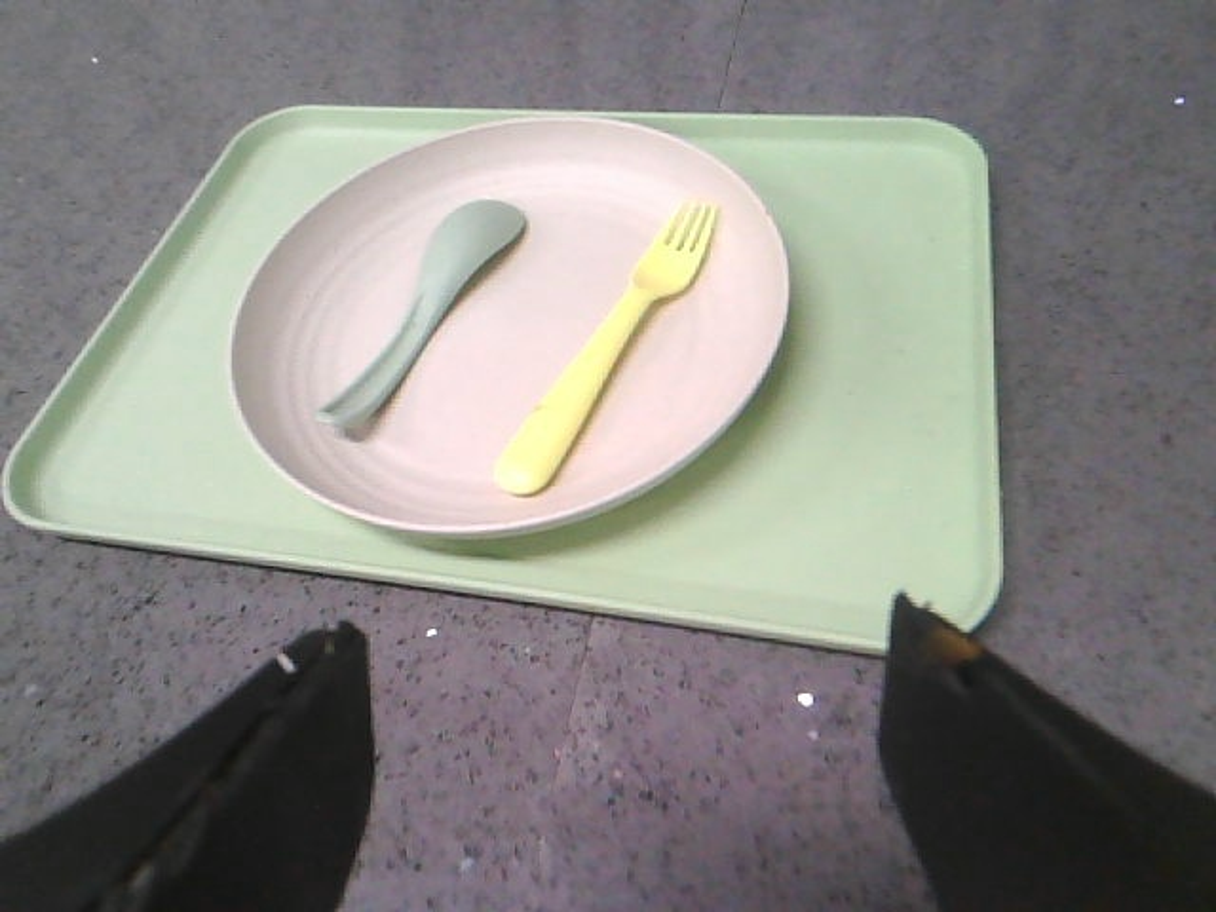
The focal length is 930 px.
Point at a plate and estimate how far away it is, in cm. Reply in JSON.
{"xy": [597, 181], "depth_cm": 44.2}
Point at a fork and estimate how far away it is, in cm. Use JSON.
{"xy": [673, 257], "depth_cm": 40.8}
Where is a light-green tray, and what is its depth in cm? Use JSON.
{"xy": [850, 493], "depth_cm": 33.4}
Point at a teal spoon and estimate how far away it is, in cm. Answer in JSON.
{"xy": [479, 228], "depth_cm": 42.1}
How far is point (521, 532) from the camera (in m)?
0.32
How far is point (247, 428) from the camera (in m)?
0.34
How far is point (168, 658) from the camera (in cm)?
33.4
